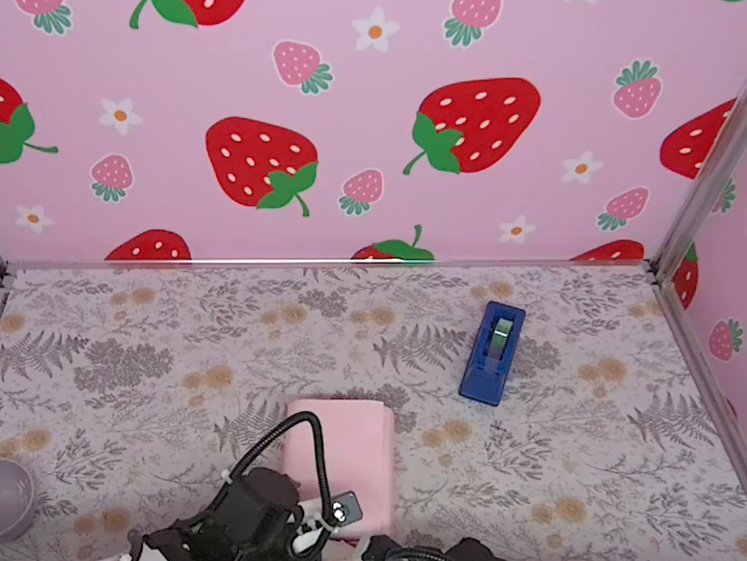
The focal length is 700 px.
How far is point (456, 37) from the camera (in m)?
0.970
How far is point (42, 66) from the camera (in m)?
0.983
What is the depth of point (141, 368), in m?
1.105
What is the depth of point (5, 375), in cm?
109.2
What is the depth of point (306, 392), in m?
1.073
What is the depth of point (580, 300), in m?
1.194
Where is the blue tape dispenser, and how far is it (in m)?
(491, 355), 1.048 m
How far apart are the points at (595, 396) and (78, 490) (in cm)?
77.0
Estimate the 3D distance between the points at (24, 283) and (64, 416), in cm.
29.8
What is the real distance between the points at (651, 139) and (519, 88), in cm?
24.7
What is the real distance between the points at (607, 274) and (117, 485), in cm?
89.5
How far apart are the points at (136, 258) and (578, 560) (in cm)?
85.2
